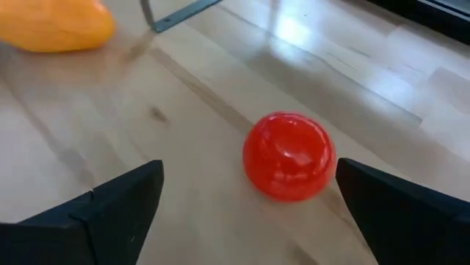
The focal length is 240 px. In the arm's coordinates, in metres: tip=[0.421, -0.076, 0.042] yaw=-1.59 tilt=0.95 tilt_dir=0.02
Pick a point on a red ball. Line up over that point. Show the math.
Red ball: at (288, 156)
Going straight down, the gripper lands at: (253, 206)
Gap right in the picture ~ 0.019 m
Gap up in the picture ~ 0.016 m
Picture right, in the arm's axes = (cos(yaw), sin(yaw)) = (cos(-1.59), sin(-1.59)) = (-0.019, -1.000)
Picture up, in the arm's axes = (-sin(yaw), cos(yaw)) = (1.000, -0.019)
Move = gap right * picture right + gap up * picture up = 0.019 * (-0.019, -1.000) + 0.016 * (1.000, -0.019) = (0.016, -0.019) m
Target = tip + move = (0.421, -0.076) + (0.016, -0.019) = (0.437, -0.095) m
Length of the move = sqrt(0.016**2 + (-0.019)**2) = 0.025 m
Lined up already (within 0.02 m)? 0.025 >= 0.02, so no
